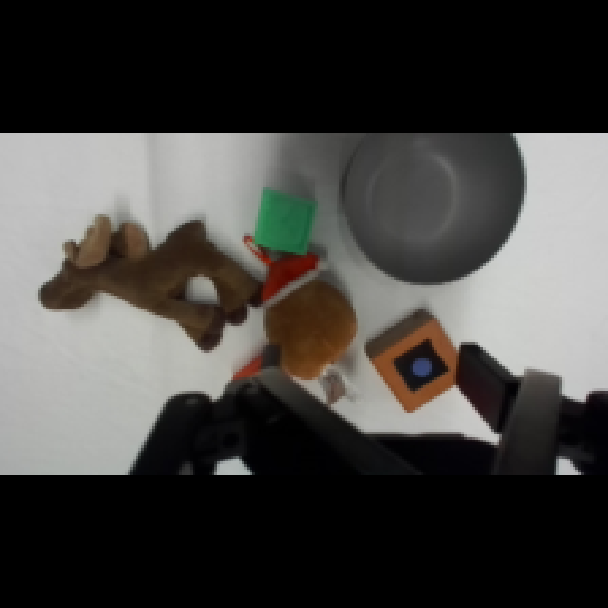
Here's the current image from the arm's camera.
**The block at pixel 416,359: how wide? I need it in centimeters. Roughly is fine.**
9 cm

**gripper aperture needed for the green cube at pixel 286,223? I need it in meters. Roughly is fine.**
0.06 m

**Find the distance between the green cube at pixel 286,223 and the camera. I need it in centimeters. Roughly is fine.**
34 cm

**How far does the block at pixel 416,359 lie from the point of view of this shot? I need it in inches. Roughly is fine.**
15 in

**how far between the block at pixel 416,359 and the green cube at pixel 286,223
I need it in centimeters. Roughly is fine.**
22 cm

